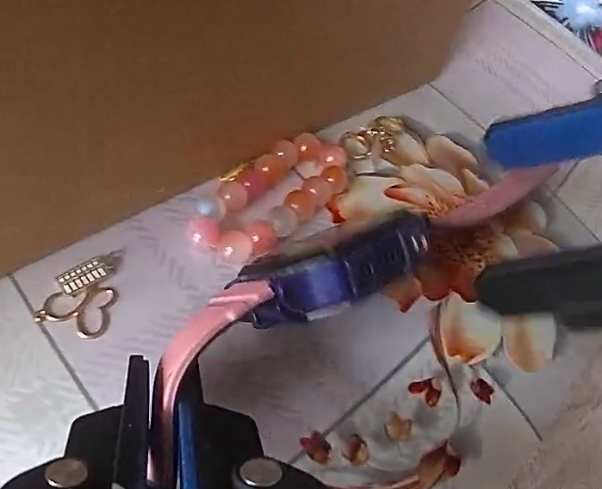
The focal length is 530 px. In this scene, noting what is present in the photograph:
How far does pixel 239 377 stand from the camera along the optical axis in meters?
0.138

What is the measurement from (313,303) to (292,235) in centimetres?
4.8

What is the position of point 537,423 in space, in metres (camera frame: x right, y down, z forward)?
(0.081, 0.056, 0.155)

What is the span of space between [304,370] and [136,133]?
0.079 m

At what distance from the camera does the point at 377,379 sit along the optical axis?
0.488 feet

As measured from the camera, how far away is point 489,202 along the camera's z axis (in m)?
0.187

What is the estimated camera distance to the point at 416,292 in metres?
0.170

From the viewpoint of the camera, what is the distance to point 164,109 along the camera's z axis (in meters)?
0.133

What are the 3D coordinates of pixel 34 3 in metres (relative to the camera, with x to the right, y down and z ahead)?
(-0.050, -0.048, 0.086)

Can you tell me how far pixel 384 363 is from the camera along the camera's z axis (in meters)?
0.152

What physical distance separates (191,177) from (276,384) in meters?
0.070

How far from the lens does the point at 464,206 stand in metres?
0.189

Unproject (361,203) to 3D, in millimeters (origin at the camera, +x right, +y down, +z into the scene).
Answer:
(22, -14, 186)

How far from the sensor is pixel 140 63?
0.117 meters

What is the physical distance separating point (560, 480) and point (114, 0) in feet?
0.603

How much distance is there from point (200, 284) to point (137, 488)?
0.274 ft

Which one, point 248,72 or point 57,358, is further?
point 248,72

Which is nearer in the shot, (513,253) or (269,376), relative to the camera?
(269,376)

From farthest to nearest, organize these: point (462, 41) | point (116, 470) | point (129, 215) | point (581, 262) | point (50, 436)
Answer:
1. point (462, 41)
2. point (129, 215)
3. point (581, 262)
4. point (50, 436)
5. point (116, 470)

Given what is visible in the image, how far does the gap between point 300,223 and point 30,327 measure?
0.295 feet

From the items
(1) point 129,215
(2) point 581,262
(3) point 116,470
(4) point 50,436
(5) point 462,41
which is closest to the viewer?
(3) point 116,470

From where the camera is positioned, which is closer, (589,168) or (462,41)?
(589,168)

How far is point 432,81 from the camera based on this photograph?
9.57 inches
